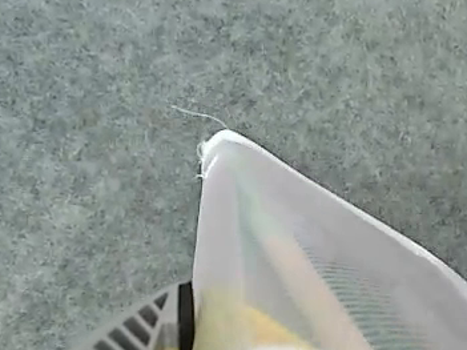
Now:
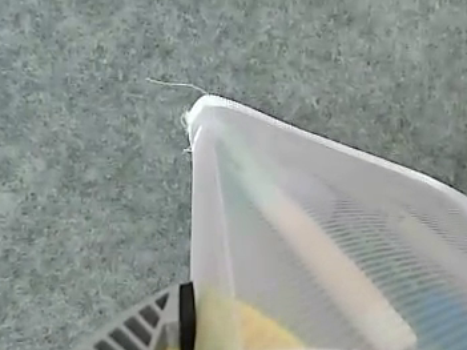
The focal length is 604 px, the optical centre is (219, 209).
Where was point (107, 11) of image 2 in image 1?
[203, 55]
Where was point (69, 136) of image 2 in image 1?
[147, 163]
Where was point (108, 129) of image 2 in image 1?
[183, 164]
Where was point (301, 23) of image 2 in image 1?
[377, 98]
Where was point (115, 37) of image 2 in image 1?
[206, 80]
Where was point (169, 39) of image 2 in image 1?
[255, 91]
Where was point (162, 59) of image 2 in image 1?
[246, 108]
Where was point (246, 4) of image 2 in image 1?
[331, 72]
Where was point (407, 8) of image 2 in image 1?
out of view
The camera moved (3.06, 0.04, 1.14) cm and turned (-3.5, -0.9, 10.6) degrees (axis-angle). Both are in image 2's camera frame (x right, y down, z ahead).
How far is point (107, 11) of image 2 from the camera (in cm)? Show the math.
In image 1: (203, 55)
Lens distortion: small
Without the rotation = (203, 55) rotated by (3.5, 0.9, -10.6) degrees = (180, 20)
Disparity in x = 180 − 107 = 73 px
Pixels from centre = 180 − 219 = -39 px
Depth = (focal length × move right − pixels from centre × move ahead) ÷ disparity = (604 × 3.06 − (-39) × 1.14) ÷ 73 = (1848.24 − (-44.46)) ÷ 73 = 1892.7 ÷ 73 = 25.9 cm
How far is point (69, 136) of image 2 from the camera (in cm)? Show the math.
In image 1: (147, 163)
Lens distortion: small
Without the rotation = (147, 163) rotated by (3.5, 0.9, -10.6) degrees = (145, 139)
Disparity in x = 145 − 69 = 76 px
Pixels from centre = 145 − 219 = -74 px
Depth = (focal length × move right − pixels from centre × move ahead) ÷ disparity = (604 × 3.06 − (-74) × 1.14) ÷ 76 = (1848.24 − (-84.36)) ÷ 76 = 1932.6 ÷ 76 = 25.4 cm
